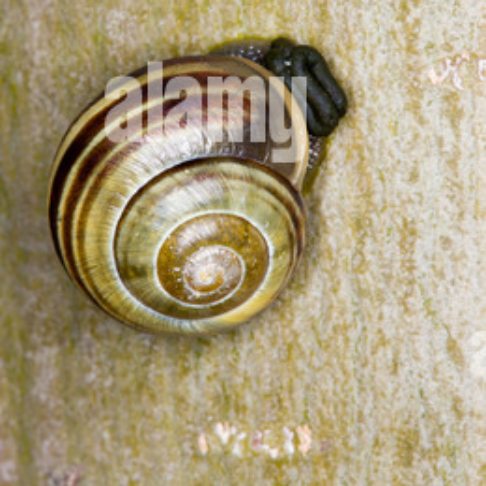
> Determine whether the snail shell at column 180, row 197 is narrower than 2 in. Return a boolean.
true
> So how far away from us is the snail shell at column 180, row 197 in this picture?
about 3.4 in
